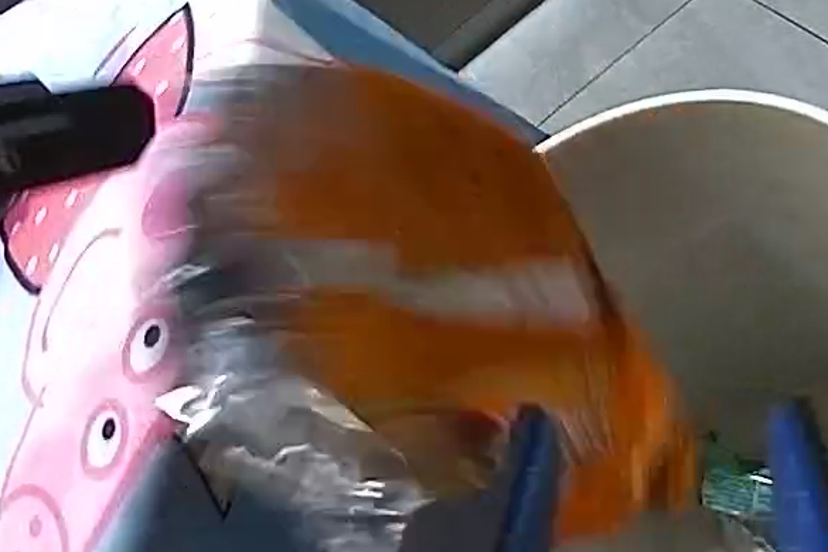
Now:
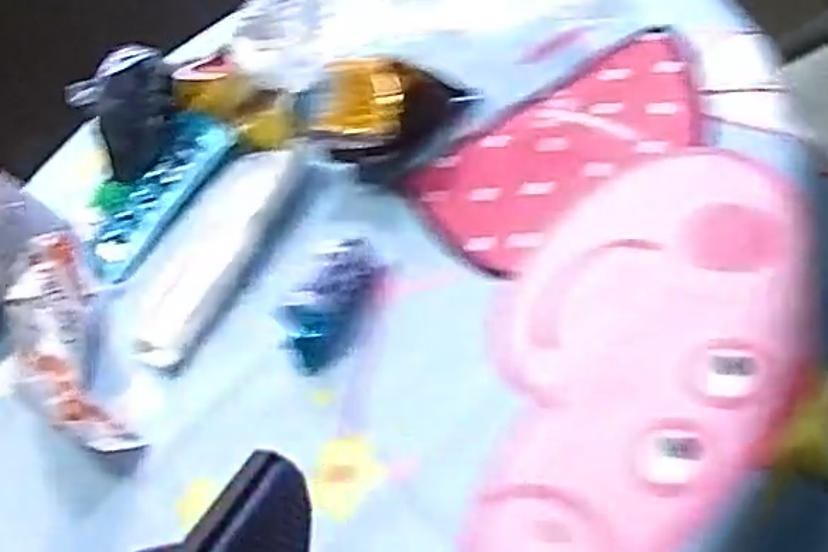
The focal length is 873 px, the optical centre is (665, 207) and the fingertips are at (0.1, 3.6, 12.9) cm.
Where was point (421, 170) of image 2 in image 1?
[13, 205]
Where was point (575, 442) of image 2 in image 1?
[50, 438]
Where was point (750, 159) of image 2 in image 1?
[205, 117]
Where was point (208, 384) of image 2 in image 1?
out of view
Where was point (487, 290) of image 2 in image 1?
[31, 308]
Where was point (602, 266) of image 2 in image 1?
[87, 261]
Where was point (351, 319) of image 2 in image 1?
out of view
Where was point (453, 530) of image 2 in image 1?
out of view
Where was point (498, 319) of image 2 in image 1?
[30, 333]
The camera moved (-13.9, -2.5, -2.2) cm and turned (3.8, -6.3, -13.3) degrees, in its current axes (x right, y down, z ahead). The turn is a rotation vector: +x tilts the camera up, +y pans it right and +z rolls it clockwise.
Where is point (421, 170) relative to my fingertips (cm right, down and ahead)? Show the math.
In image 1: (13, 205)
Lens distortion: too large to triangulate
Estimated depth ≈ 34.7 cm
Right of the camera ≈ -10.0 cm
Down from the camera ≈ -1.5 cm
From the fingertips = (right, down, depth) - fingertips = (-10.0, -1.5, 34.7) - (0.1, 3.6, 12.9) = (-10.1, -5.1, 21.8) cm
Would closing now pinch that exact spot? no
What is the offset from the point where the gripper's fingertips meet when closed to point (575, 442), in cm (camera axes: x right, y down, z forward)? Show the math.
In image 1: (50, 438)
Lens distortion: too large to triangulate
Estimated depth ≈ 23.3 cm
Right of the camera ≈ -2.5 cm
Down from the camera ≈ 6.4 cm
From the fingertips = (right, down, depth) - fingertips = (-2.5, 6.4, 23.3) - (0.1, 3.6, 12.9) = (-2.6, 2.8, 10.4) cm
Would closing now pinch that exact spot? no
